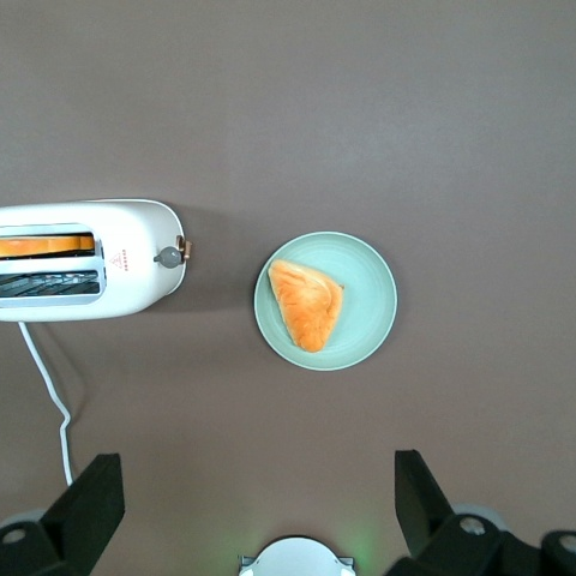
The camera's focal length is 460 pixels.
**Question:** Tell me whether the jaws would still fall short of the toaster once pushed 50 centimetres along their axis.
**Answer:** nope

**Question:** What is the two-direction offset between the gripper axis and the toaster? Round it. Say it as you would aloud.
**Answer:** left twenty-one centimetres, up four centimetres

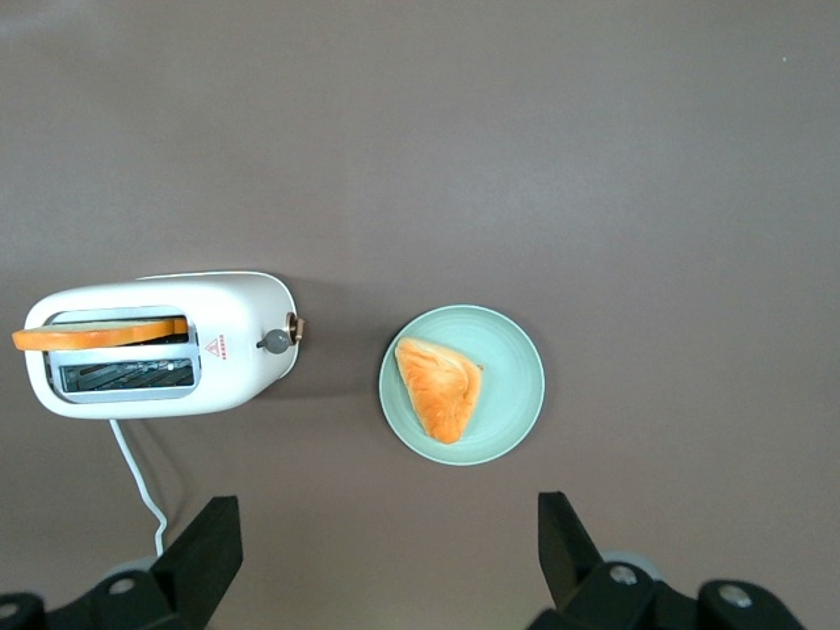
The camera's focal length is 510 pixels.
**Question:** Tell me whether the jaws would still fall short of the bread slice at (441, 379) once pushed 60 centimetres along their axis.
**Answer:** nope

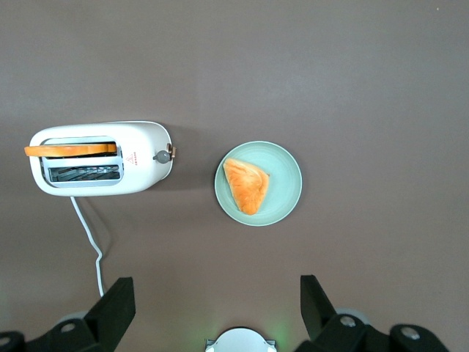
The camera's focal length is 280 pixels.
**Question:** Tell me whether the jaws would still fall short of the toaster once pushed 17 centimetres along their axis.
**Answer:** yep

